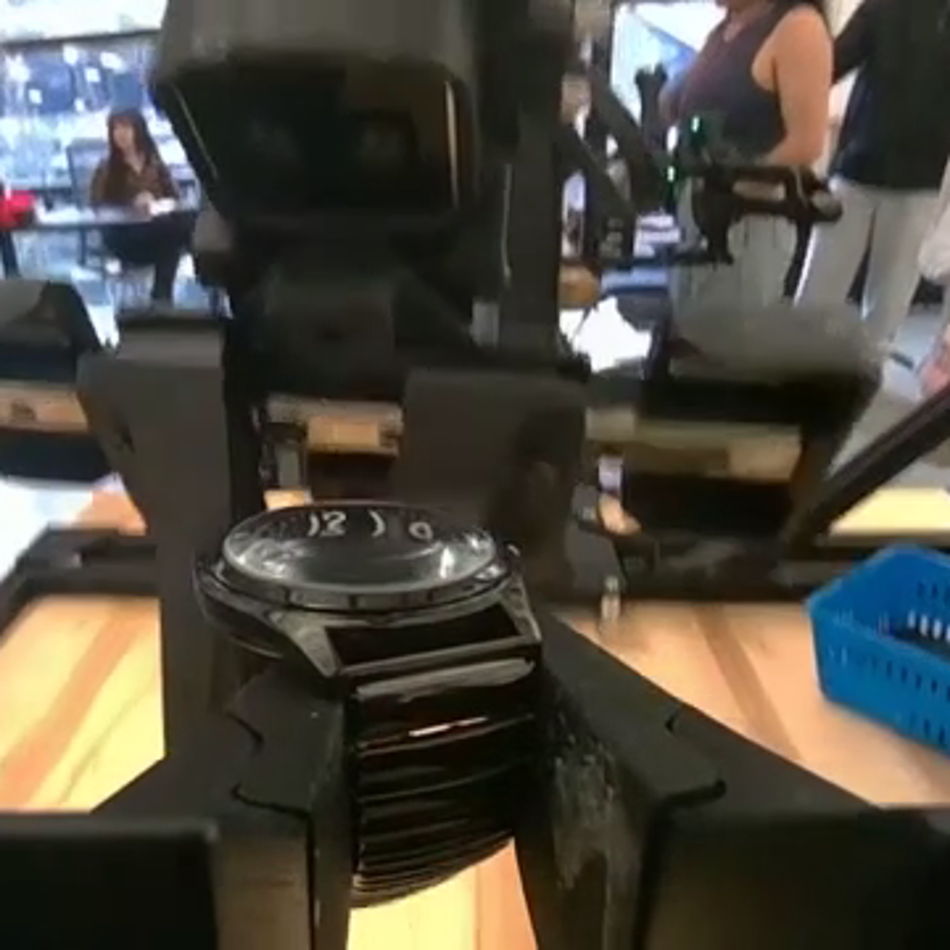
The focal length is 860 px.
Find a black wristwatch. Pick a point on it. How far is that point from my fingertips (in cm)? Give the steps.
Where the fingertips would meet: at (430, 633), depth ≈ 11.0 cm
Black wristwatch: at (365, 592), depth ≈ 8.5 cm
Forward = object depth - fingertip depth = 8.5 - 11.0 = -2.5 cm
Right of the fingertips ≈ -0.9 cm
Down from the fingertips ≈ -0.8 cm
Distance = sqrt(forward^2 + right^2 + down^2) = sqrt((-2.5)^2 + (-0.9)^2 + (-0.8)^2) = 2.8 cm
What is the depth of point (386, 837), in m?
0.079
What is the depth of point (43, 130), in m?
4.482
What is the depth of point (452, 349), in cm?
15.5
